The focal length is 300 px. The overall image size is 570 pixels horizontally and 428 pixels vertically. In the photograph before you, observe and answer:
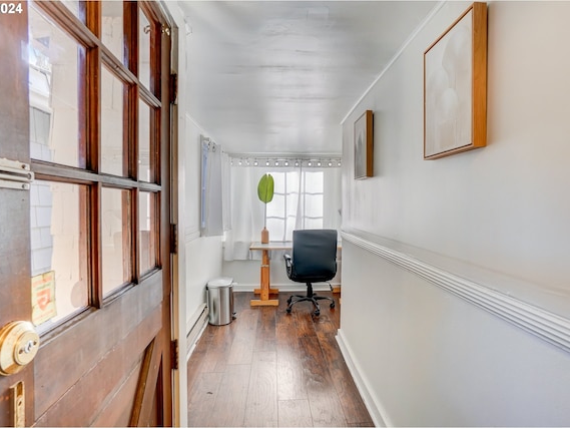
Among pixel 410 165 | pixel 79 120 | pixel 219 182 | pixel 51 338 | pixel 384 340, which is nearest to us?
pixel 51 338

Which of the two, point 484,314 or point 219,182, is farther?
point 219,182

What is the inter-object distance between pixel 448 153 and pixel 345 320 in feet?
6.86

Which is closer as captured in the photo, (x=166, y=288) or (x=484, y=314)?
(x=484, y=314)

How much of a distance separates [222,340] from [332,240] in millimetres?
1684

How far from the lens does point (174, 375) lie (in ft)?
4.23

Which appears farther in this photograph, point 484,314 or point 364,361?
point 364,361

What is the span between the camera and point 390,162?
1616mm

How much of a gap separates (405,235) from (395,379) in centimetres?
77

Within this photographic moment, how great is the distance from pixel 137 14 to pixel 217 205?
287 cm

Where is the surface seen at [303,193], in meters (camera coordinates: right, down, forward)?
(0.28, -0.31, 4.57)

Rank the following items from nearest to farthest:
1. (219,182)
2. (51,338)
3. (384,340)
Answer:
(51,338), (384,340), (219,182)

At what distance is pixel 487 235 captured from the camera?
33.7 inches

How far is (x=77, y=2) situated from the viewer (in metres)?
0.66

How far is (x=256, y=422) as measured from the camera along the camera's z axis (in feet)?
6.06

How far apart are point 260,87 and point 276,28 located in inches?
27.3

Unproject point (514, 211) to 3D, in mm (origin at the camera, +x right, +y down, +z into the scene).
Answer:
(604, -5, 757)

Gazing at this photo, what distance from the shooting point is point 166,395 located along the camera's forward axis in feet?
4.01

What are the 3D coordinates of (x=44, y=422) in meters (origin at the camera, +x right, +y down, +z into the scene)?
(-0.43, 0.37, 0.55)

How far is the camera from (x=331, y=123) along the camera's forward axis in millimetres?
2833

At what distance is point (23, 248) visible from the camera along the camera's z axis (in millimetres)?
493

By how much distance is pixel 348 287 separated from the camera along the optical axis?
266cm

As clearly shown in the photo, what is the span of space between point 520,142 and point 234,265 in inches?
167
